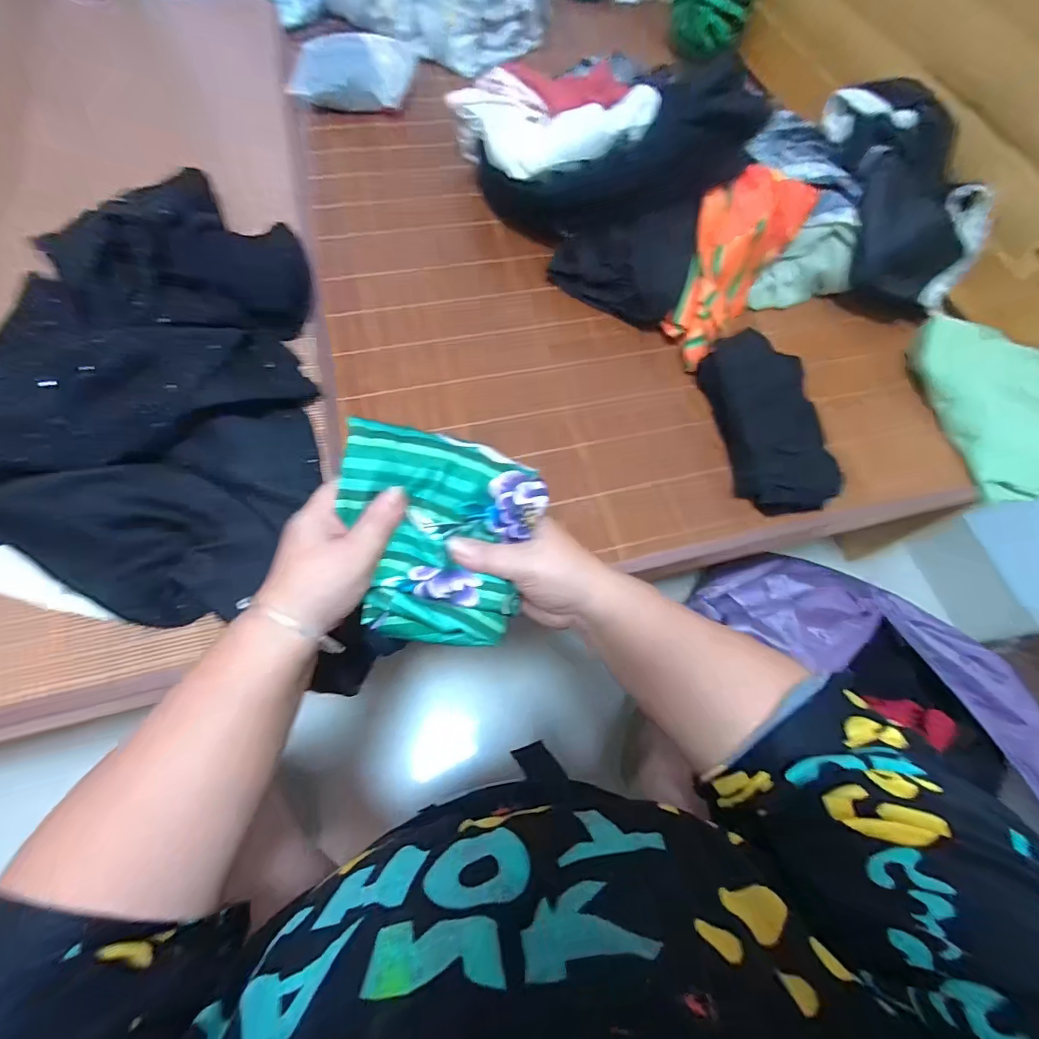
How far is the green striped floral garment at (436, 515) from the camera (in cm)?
32.8
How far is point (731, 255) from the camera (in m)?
0.53
